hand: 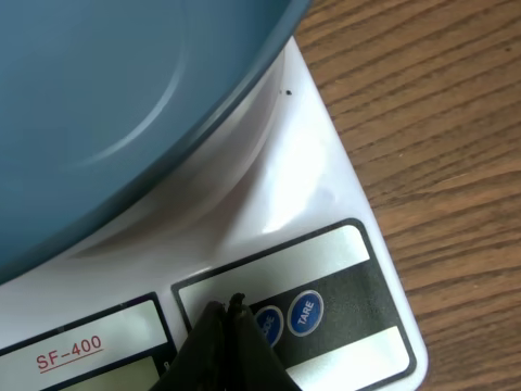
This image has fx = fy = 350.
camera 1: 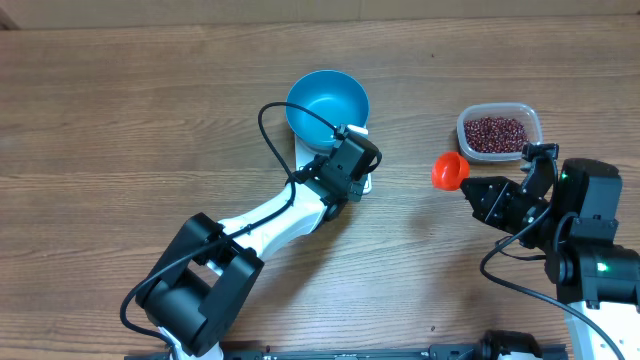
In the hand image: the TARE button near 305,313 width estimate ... 0.4 in
